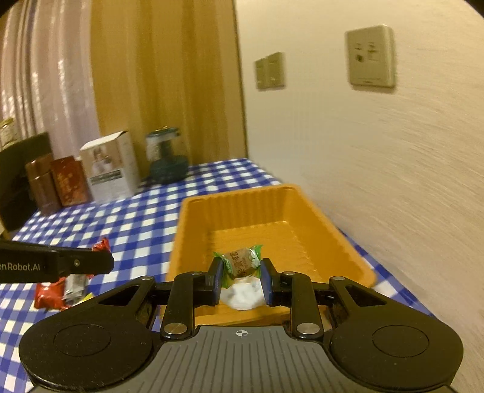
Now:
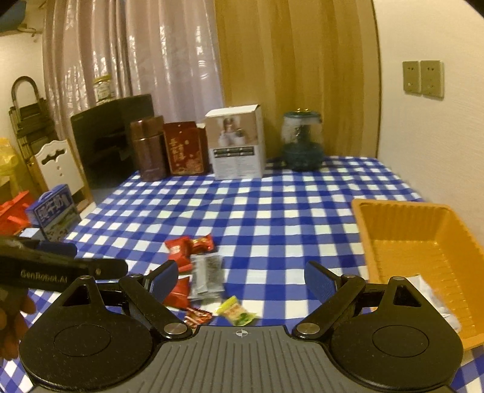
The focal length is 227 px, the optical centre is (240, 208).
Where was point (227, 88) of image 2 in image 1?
[100, 119]
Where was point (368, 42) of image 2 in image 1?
[228, 50]
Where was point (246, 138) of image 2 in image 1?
[113, 164]
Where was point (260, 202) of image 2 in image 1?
[126, 217]
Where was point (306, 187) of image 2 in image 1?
[167, 197]
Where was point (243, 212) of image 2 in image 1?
[111, 228]
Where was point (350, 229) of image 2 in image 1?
hidden
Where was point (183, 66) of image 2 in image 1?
[79, 99]
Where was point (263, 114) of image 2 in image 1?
[133, 138]
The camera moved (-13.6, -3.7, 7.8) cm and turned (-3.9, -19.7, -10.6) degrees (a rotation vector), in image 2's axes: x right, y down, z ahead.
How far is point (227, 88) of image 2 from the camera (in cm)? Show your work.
Match in image 1: (100, 119)
Lens distortion: too large to triangulate
Depth ≈ 62.1 cm
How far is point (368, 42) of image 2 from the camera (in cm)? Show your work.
Match in image 1: (228, 50)
Lens distortion: too large to triangulate
Depth ≈ 48.2 cm
